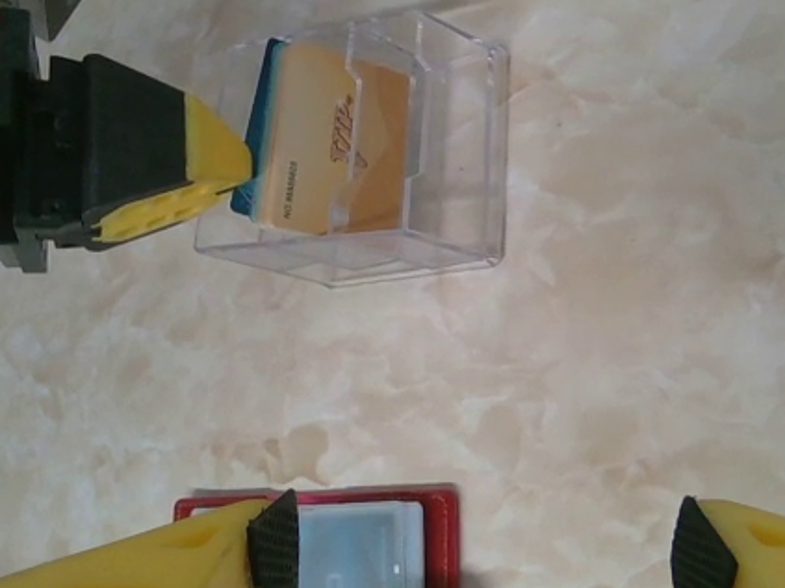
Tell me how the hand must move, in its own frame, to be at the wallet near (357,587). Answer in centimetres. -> left 4.8 cm, down 17.0 cm and forward 13.5 cm
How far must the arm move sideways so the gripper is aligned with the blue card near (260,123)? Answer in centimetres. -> left 9.2 cm
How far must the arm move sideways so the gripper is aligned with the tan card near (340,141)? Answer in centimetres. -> left 5.9 cm
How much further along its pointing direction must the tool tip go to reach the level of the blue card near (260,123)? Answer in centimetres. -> 23.6 cm
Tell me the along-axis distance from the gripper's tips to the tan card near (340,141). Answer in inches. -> 9.3 in
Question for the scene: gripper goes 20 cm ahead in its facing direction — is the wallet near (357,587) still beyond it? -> no
